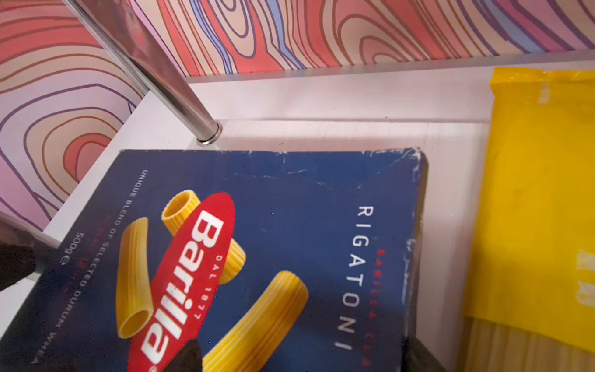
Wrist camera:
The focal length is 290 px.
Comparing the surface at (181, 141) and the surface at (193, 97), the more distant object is the surface at (181, 141).
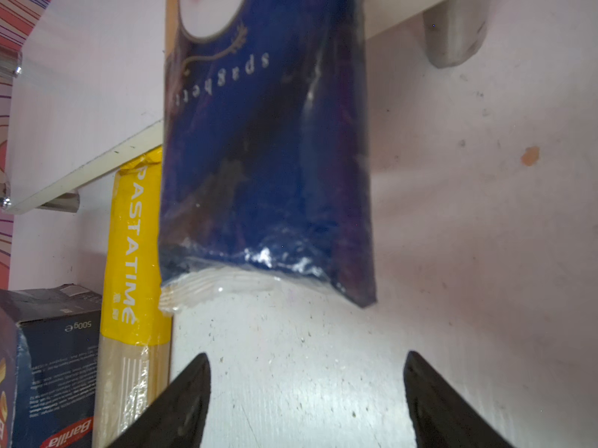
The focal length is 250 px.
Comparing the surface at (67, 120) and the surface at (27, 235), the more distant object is the surface at (27, 235).
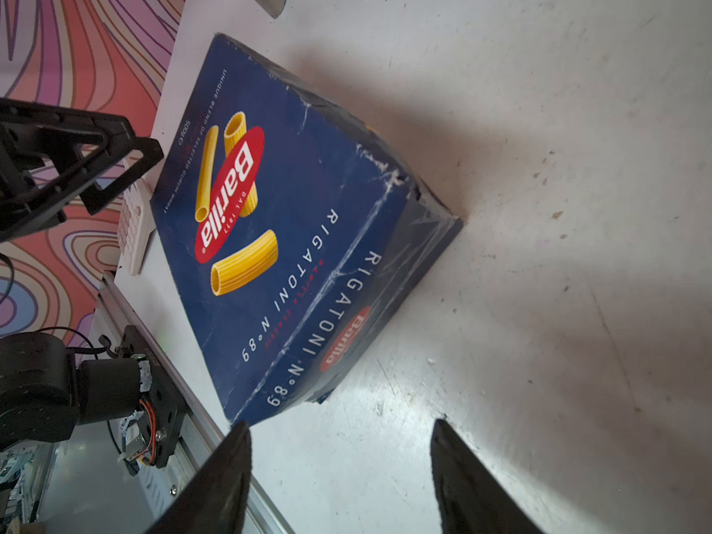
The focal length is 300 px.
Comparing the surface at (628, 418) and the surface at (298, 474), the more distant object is the surface at (298, 474).
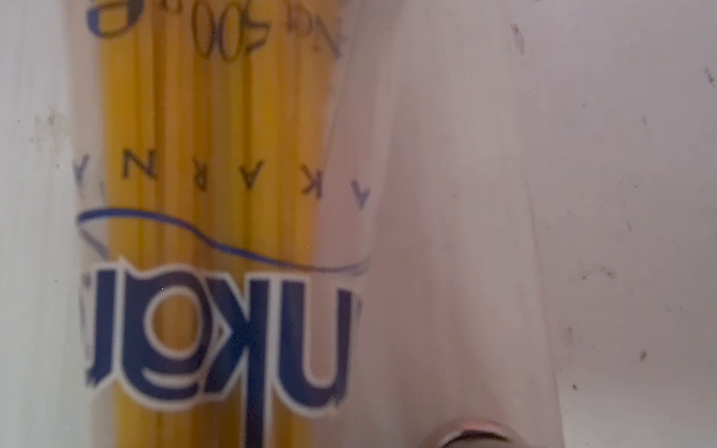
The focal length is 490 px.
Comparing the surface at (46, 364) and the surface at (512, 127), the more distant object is the surface at (512, 127).
